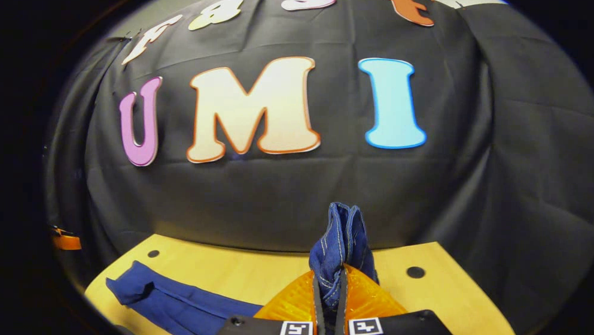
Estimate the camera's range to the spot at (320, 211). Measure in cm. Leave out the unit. 53.3
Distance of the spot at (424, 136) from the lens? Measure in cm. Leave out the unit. 44.6
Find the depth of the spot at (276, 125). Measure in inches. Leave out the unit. 19.5
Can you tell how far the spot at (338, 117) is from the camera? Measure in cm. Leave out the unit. 47.4
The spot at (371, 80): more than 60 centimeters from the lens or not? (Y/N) N
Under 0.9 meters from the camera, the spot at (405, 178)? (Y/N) Y
